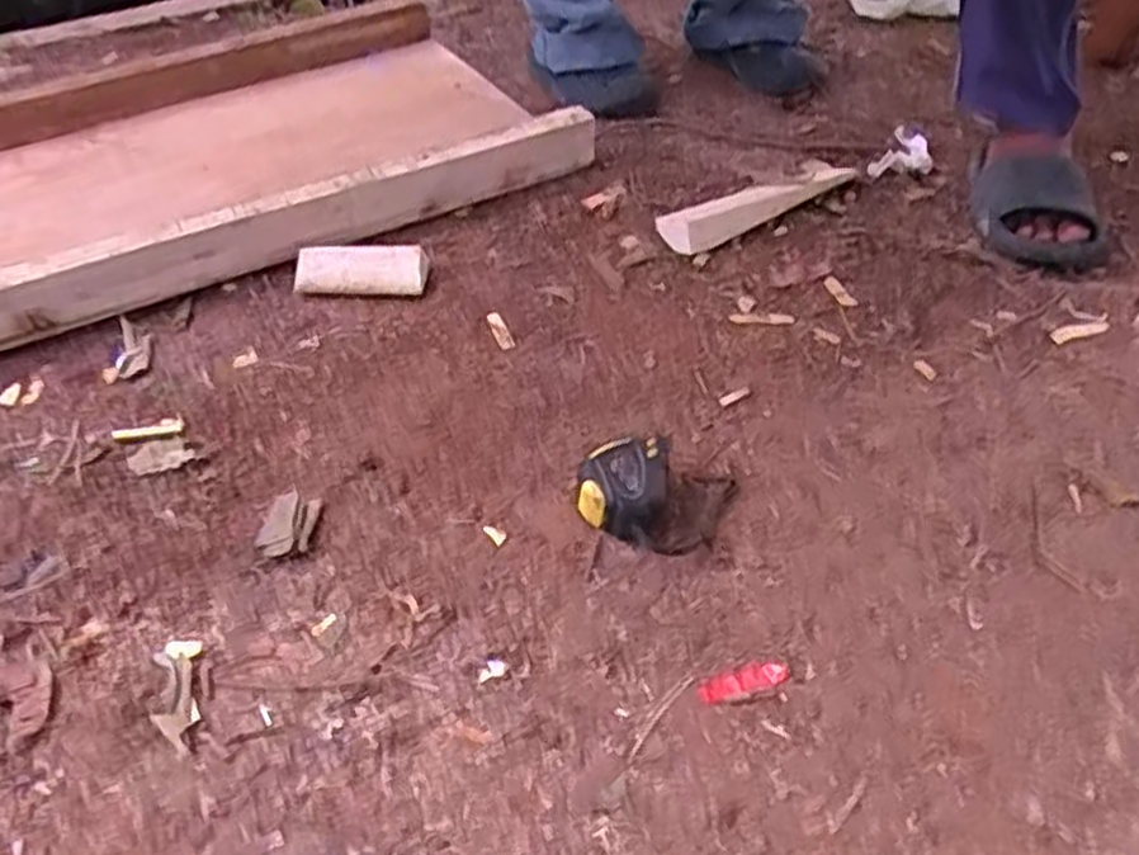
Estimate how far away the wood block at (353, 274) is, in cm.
100.2
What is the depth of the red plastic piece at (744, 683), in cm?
62.5
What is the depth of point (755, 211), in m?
1.036
